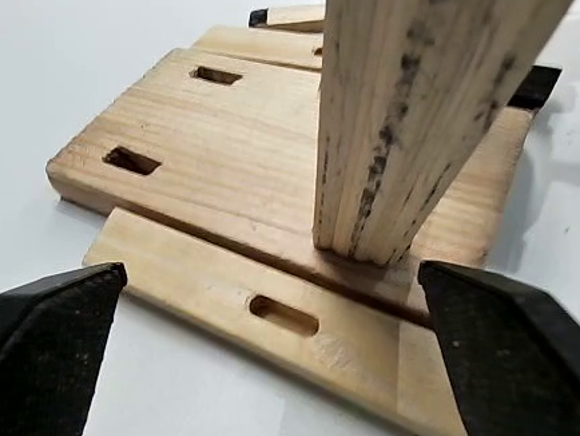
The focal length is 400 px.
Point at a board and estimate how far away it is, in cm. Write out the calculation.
Location: (373, 360)
Edges: (276, 366), (315, 286)
Size in pixels = √((315 − 276)² + (366 − 286)²) = 89 px
True size ≈ 3.3 cm
Distance = focal length × true size / size in pixels = 400 × 3.3 / 89 = 14.8 cm
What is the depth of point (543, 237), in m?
0.182
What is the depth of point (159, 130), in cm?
22.3
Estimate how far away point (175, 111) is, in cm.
23.1
